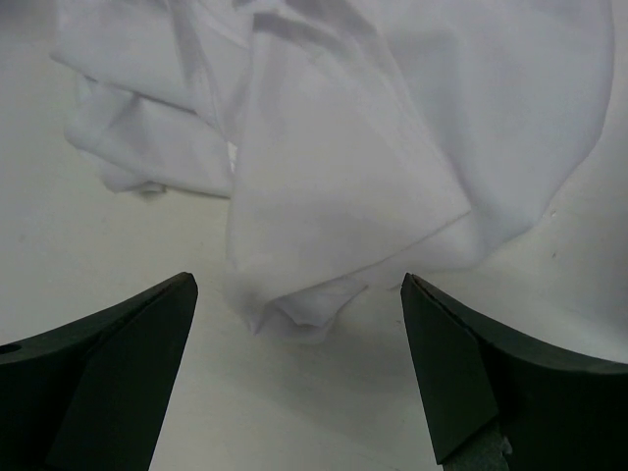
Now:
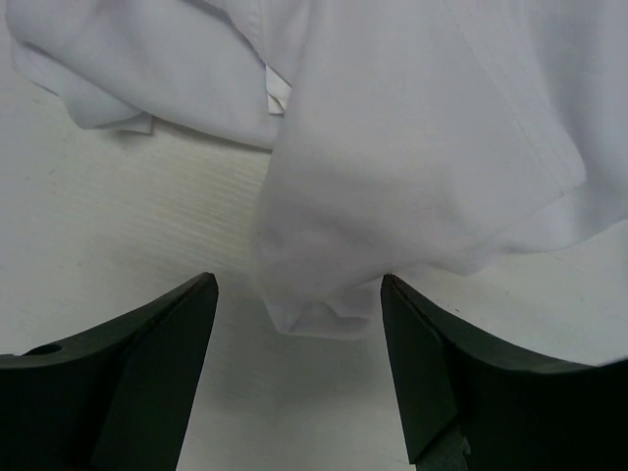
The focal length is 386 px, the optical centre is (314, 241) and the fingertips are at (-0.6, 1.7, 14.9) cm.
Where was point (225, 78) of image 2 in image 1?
[201, 153]
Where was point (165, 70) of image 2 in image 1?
[163, 151]
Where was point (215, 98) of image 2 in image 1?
[196, 166]
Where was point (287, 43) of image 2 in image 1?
[237, 126]
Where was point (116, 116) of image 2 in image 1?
[132, 183]
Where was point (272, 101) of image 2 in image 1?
[232, 164]
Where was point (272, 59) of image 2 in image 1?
[229, 136]
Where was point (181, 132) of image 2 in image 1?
[182, 189]
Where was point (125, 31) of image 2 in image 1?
[137, 130]
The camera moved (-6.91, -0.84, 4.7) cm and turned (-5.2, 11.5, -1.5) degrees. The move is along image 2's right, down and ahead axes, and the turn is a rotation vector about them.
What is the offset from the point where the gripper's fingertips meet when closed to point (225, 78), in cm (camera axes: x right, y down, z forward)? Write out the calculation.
Match in image 1: (201, 153)
Lens distortion: small
With the camera's turn undone = (201, 153) rotated by (5.2, -11.5, 1.5) degrees = (109, 101)
Disparity in x = 109 − 225 = -116 px
Pixels from centre = 109 − 314 = -205 px
Depth = (focal length × move right − pixels from centre × move ahead) ÷ disparity = (386 × (-6.91) − (-205) × 4.7) ÷ (-116) = (-2667.26 − (-963.5)) ÷ (-116) = -1703.76 ÷ (-116) = 14.7 cm
Right of the camera = (x − centre x) × depth ÷ focal length = (225 − 314) × 14.7 ÷ 386 = -3.4 cm
Down from the camera = (y − centre y) × depth ÷ focal length = (78 − 241) × 14.7 ÷ 386 = -6.2 cm
Offset = (right, down, depth) − fingertips = (-3.4, -6.2, 14.7) − (-0.6, 1.7, 14.9) = (-2.8, -7.9, -0.2) cm
Is that point where the fingertips would close? no
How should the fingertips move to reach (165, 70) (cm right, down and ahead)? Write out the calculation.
Match in image 1: (163, 151)
Lens distortion: small
With the camera's turn undone = (163, 151) rotated by (5.2, -11.5, 1.5) degrees = (62, 95)
Disparity in x = 62 − 165 = -103 px
Pixels from centre = 62 − 314 = -252 px
Depth = (focal length × move right − pixels from centre × move ahead) ÷ disparity = (386 × (-6.91) − (-252) × 4.7) ÷ (-103) = (-2667.26 − (-1184.4)) ÷ (-103) = -1482.86 ÷ (-103) = 14.4 cm
Right of the camera = (x − centre x) × depth ÷ focal length = (165 − 314) × 14.4 ÷ 386 = -5.6 cm
Down from the camera = (y − centre y) × depth ÷ focal length = (70 − 241) × 14.4 ÷ 386 = -6.4 cm
Offset = (right, down, depth) − fingertips = (-5.6, -6.4, 14.4) − (-0.6, 1.7, 14.9) = (-5.0, -8.1, -0.5) cm
Is that point where the fingertips would close? no
